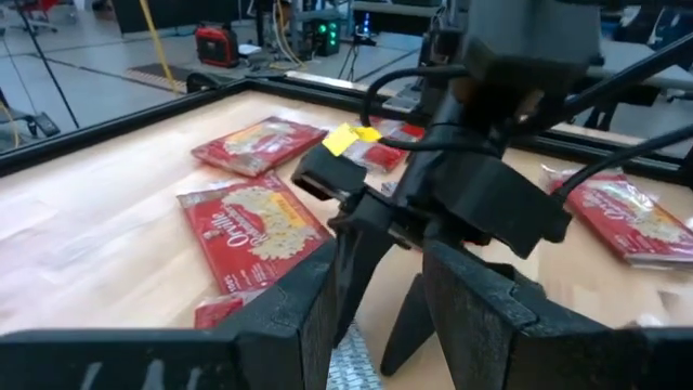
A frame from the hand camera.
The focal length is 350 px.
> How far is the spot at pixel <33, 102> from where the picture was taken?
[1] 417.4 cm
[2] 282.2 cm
[2]
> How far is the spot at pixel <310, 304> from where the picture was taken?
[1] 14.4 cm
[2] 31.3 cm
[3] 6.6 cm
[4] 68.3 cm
[3]
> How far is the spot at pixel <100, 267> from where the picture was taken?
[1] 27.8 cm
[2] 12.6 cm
[1]
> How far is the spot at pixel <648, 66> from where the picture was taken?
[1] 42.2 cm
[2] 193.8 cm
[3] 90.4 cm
[1]
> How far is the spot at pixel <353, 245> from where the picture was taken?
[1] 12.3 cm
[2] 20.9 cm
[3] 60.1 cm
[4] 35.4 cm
[2]
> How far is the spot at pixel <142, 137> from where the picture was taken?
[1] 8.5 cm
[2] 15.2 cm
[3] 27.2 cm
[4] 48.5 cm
[4]
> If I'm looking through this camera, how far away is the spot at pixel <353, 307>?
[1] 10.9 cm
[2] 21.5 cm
[2]
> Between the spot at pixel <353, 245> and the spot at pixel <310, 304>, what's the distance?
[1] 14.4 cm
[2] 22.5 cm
[1]
